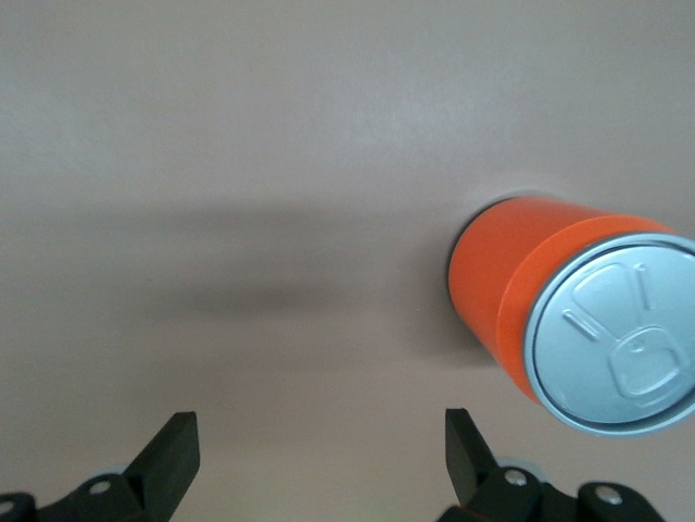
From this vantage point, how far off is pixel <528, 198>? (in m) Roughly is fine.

0.47 meters.

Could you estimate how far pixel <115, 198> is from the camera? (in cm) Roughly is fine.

49 centimeters.

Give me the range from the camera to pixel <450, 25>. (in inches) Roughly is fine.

18 inches.

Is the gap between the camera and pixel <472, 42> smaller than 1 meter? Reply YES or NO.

YES.

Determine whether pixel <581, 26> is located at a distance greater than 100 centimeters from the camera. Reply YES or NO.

NO.

